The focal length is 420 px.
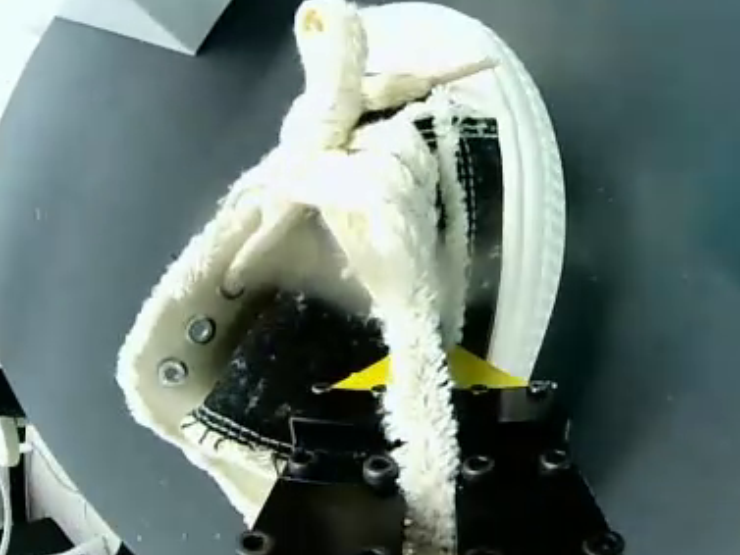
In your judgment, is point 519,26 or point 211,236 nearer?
point 211,236

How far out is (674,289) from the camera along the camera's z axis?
0.549 feet

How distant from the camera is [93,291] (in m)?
0.274

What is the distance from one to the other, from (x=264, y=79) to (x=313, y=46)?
154 mm

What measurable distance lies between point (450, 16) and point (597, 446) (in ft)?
0.678

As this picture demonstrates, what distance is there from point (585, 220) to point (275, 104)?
0.191m

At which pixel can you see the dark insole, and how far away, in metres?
(277, 344), 0.120 metres

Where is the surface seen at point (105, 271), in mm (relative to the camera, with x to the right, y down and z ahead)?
(-203, 6, 271)

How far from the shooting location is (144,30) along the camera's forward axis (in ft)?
0.818

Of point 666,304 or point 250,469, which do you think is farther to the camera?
point 666,304

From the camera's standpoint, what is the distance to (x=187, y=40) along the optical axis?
0.248 meters

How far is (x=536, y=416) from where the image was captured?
81mm

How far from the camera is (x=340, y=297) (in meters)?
0.123

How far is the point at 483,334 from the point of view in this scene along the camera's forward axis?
128 mm

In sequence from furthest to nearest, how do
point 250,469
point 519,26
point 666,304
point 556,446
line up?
point 519,26 > point 666,304 > point 250,469 > point 556,446

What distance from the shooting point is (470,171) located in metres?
0.118

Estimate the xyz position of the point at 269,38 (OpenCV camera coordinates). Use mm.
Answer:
(-74, -157, 242)

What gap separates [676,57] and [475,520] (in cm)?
25.4

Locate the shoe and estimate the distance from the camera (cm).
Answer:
[375, 195], 9.2 cm
